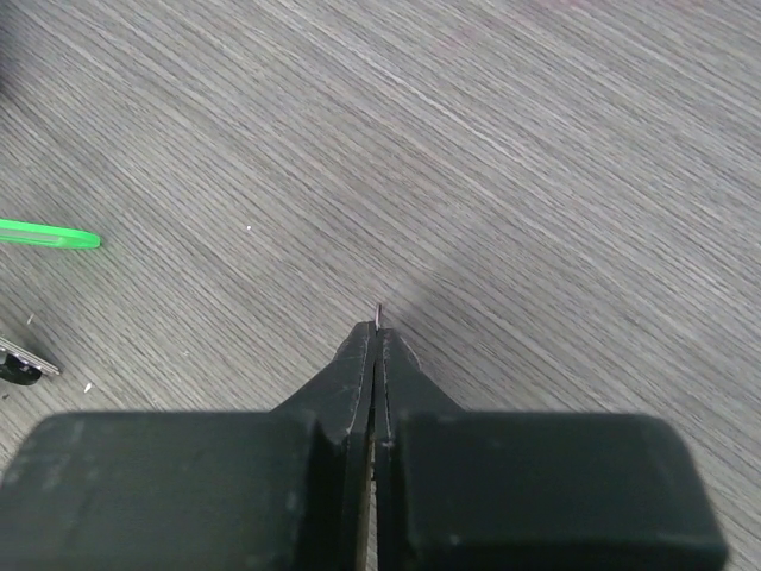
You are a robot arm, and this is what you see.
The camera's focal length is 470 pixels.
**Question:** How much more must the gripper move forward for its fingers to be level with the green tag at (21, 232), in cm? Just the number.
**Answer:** 2.6

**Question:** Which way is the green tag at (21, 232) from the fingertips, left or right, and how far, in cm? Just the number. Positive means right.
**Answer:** -11.4

